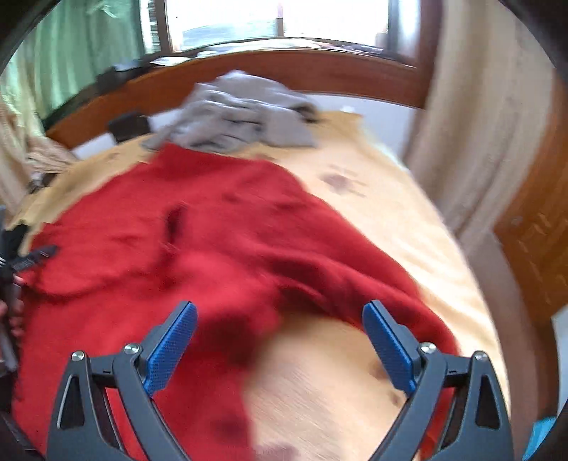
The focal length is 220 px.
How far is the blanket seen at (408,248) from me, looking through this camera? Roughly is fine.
It's 8 in away.

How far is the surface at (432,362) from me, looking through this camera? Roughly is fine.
It's 2 in away.

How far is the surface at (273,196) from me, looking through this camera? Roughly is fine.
It's 9 in away.

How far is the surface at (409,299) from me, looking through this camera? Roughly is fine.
It's 5 in away.

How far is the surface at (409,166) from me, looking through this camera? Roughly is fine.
It's 21 in away.

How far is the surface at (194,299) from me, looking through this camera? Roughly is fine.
It's 6 in away.

